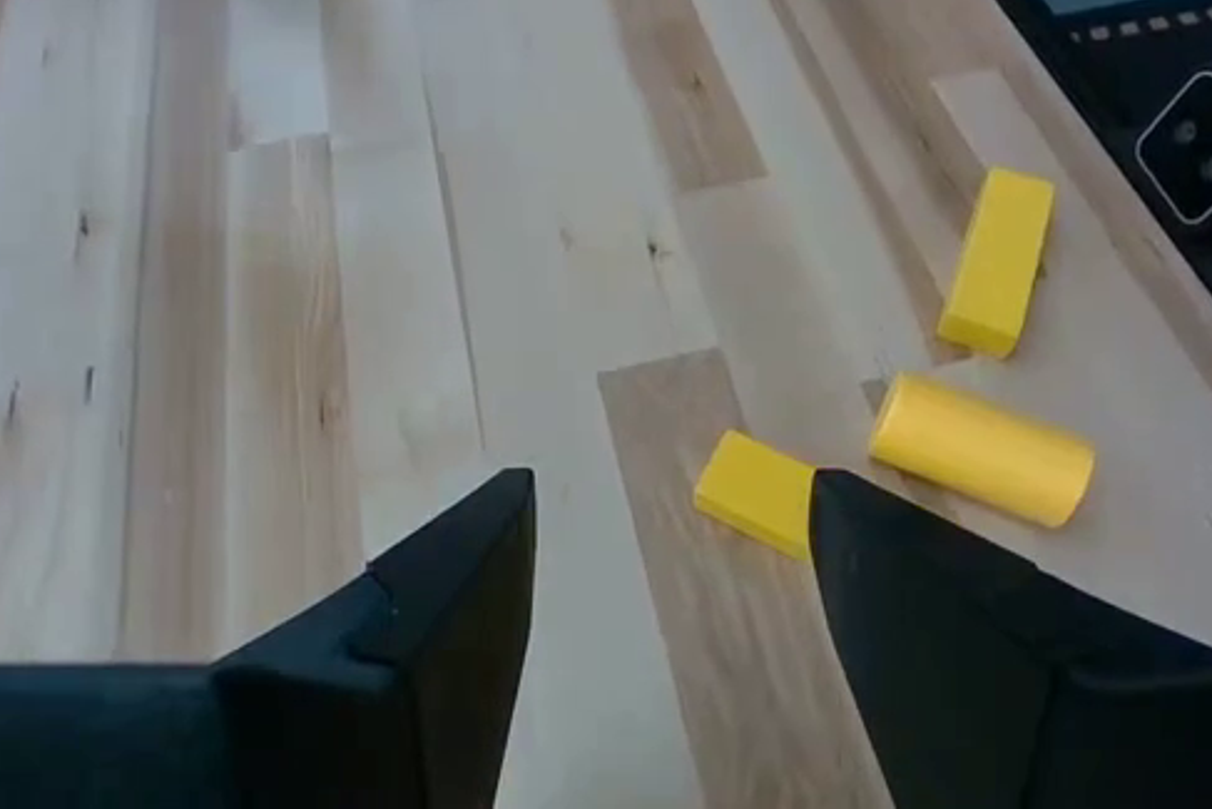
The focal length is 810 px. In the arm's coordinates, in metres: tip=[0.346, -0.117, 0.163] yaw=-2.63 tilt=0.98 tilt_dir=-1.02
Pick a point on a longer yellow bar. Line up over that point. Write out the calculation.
Longer yellow bar: pixel (996, 262)
Spot straight below the gripper: (667, 739)
Gap right in the picture ~ 0.125 m
Gap up in the picture ~ 0.153 m
Picture right, in the arm's axes = (cos(yaw), sin(yaw)) = (cos(-2.63), sin(-2.63)) = (-0.872, -0.490)
Picture up, in the arm's axes = (-sin(yaw), cos(yaw)) = (0.490, -0.872)
Move = gap right * picture right + gap up * picture up = 0.125 * (-0.872, -0.490) + 0.153 * (0.490, -0.872) = (-0.034, -0.195) m
Target = tip + move = (0.346, -0.117) + (-0.034, -0.195) = (0.312, -0.312) m
Distance to move = sqrt((-0.034)**2 + (-0.195)**2) = 0.198 m
Lined up already (within 0.02 m)? 0.198 >= 0.02, so no
